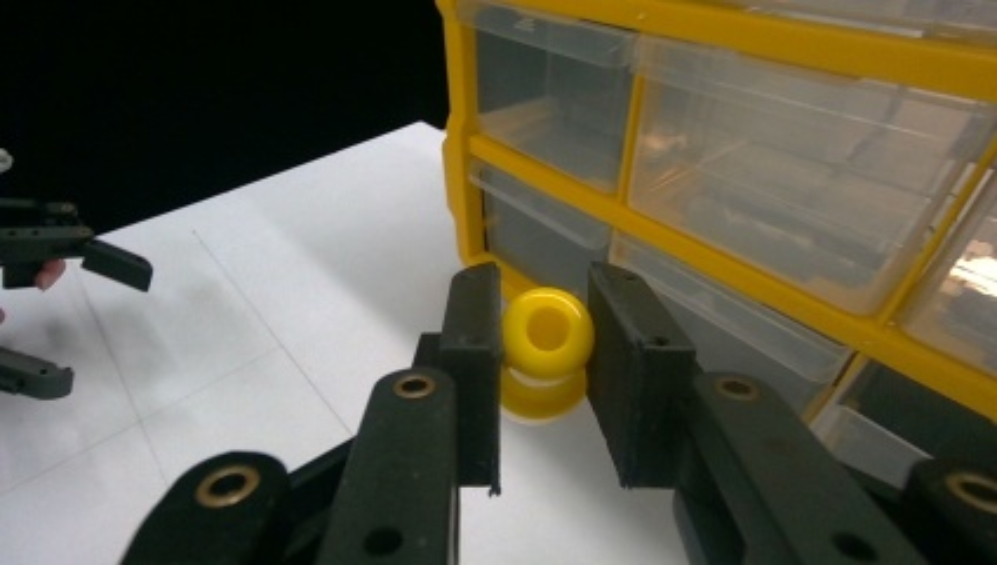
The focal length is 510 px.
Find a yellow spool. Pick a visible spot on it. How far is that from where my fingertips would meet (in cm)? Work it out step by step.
Where the fingertips would meet: at (538, 311), depth ≈ 11.2 cm
Yellow spool: at (549, 333), depth ≈ 9.8 cm
Forward = object depth - fingertip depth = 9.8 - 11.2 = -1.4 cm
Right of the fingertips ≈ 0.1 cm
Down from the fingertips ≈ 0.3 cm
Straight-line distance = √(forward² + right² + down²) = √((-1.4)² + 0.1² + 0.3²) = 1.4 cm
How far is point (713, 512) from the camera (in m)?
0.067
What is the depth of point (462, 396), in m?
0.077
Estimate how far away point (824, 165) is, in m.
0.182
